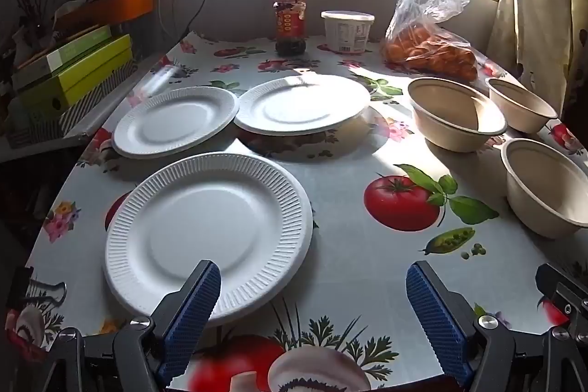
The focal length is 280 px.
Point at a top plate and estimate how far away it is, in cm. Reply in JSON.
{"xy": [306, 104], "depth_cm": 36.0}
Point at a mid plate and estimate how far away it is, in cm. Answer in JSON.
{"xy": [237, 211], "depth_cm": 22.8}
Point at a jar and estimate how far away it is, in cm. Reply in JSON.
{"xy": [288, 4], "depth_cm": 47.1}
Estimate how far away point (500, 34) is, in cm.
62.9
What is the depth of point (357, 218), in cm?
22.3
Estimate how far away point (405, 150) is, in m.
0.29
